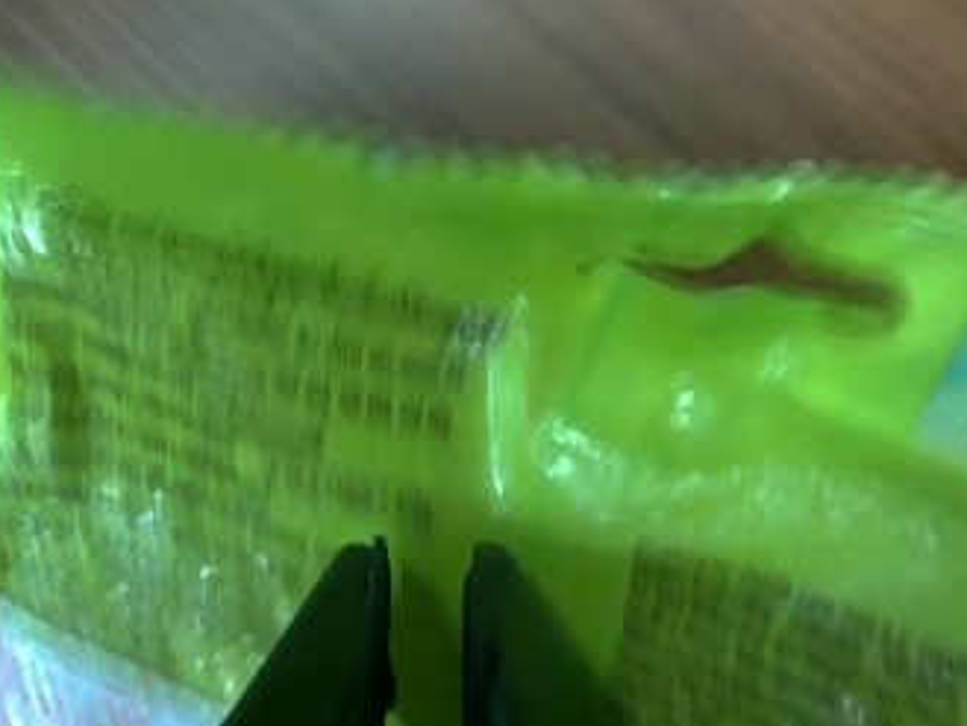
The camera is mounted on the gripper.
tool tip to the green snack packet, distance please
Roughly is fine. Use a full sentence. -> The gap from the gripper tips to the green snack packet is around 5 cm.
